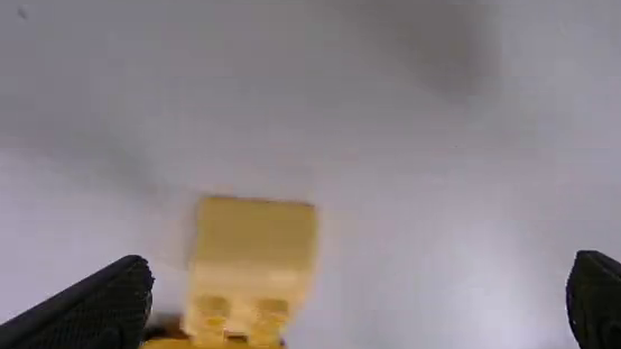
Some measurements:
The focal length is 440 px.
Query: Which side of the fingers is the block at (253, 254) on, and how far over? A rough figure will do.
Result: 1 inch to the left, approximately.
